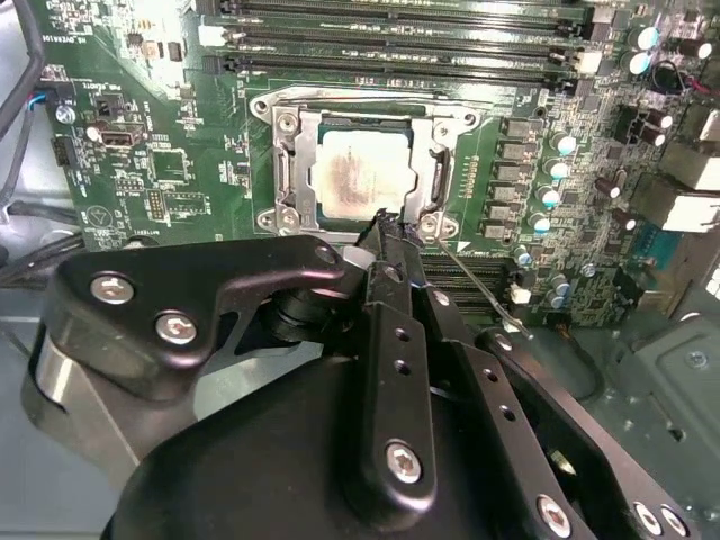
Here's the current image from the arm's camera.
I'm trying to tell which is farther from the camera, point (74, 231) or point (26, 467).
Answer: Point (74, 231).
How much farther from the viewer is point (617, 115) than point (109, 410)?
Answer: 13.8 centimeters.
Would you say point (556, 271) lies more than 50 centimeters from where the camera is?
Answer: No.
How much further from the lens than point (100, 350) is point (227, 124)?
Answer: 13.7 centimeters.
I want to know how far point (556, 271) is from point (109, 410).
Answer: 23.4 centimeters.
